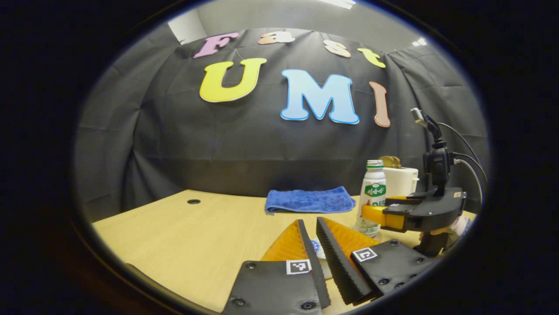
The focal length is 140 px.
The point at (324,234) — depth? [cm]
9.9 cm
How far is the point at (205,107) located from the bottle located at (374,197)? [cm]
77.5 cm
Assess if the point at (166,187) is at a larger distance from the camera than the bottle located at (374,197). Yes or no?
yes
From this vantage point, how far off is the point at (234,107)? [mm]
605 mm
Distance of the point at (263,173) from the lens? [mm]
620 mm
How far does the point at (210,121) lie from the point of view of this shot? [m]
0.596 m
